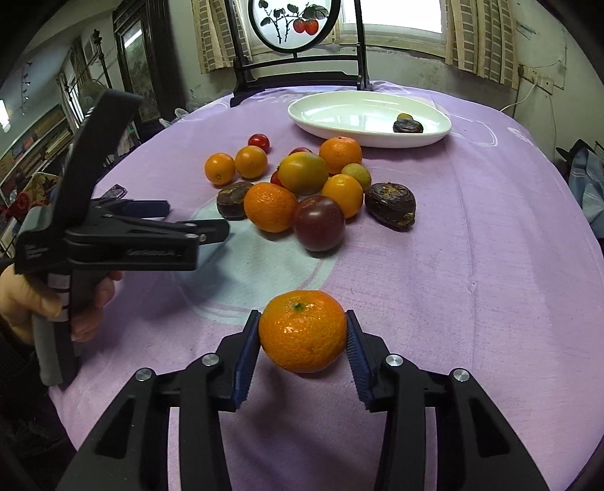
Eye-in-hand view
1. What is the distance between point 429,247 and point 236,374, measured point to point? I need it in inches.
Somewhere around 6.2 inches.
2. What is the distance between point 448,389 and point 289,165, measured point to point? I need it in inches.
Somewhere around 6.9 inches.
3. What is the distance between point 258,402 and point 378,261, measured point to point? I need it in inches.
Somewhere around 4.8 inches.
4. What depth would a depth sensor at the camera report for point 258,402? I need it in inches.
4.3 inches.
